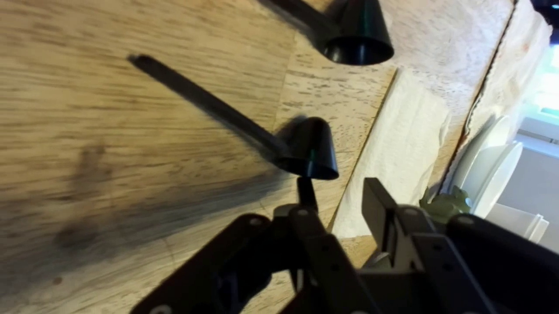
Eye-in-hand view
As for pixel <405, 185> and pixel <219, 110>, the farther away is pixel <405, 185>.
